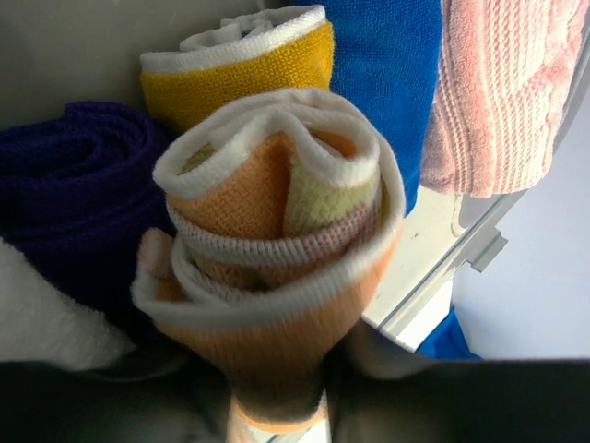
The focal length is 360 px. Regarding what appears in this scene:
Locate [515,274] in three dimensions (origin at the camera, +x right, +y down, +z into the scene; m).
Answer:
(0.299, 0.070, 0.495)

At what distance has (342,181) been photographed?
0.066 meters

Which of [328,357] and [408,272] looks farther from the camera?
[408,272]

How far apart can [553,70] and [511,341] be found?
61.0 cm

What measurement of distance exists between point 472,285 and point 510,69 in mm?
525

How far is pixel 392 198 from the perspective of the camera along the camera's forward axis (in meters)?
0.076

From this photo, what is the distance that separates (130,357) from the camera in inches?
2.94

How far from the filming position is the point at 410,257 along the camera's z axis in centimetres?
42.3

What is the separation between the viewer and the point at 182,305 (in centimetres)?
7.5

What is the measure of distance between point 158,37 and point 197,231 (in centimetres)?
10.1

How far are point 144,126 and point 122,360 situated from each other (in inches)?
2.58

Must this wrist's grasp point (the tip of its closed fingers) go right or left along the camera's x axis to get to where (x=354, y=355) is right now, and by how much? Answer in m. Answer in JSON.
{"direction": "right", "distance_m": 0.019}

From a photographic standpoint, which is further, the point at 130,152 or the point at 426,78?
the point at 426,78

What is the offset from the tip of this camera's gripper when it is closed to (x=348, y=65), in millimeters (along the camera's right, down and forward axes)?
(29, -93, 6)

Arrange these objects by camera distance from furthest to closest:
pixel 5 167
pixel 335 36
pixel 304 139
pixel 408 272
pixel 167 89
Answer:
pixel 408 272 → pixel 335 36 → pixel 167 89 → pixel 5 167 → pixel 304 139

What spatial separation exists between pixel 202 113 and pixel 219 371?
0.076 meters

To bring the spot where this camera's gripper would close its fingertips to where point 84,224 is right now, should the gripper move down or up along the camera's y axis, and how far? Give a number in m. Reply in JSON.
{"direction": "up", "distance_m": 0.024}

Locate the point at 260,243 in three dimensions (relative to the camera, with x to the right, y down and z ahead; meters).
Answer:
(-0.008, 0.004, 0.070)

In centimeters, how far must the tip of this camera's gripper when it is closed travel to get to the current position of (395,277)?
30.6

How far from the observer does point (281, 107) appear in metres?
0.074

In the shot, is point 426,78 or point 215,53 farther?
point 426,78

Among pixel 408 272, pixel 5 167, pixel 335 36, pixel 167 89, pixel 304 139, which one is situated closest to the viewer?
pixel 304 139

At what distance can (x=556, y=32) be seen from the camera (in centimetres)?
16.1

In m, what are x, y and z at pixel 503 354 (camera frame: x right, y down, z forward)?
(0.406, 0.261, 0.713)

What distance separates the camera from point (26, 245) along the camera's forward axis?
0.292 ft

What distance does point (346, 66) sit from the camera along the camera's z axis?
0.507ft

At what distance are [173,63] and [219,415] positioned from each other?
98 mm
